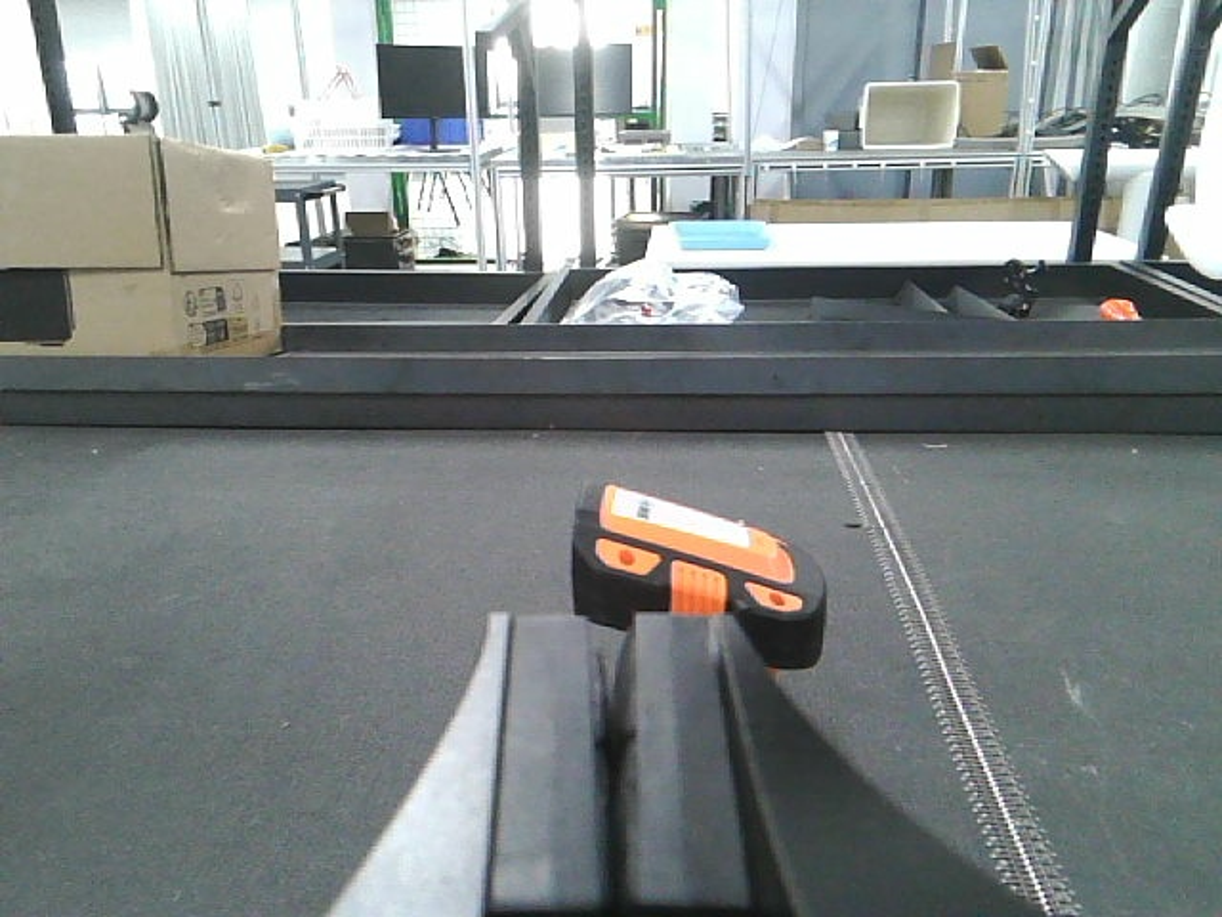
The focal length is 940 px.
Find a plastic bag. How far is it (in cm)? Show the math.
Position in the image: (642, 291)
Edge pixels: (589, 292), (736, 292)
Size in the image = 736 - 589 = 147 px
Physical size ~ 26.8 cm
Depth = focal length * physical size / size in the image = 940 * 26.8 / 147 = 171.4 cm
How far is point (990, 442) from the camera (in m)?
0.90
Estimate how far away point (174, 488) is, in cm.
85.2
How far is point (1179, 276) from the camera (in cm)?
179.4
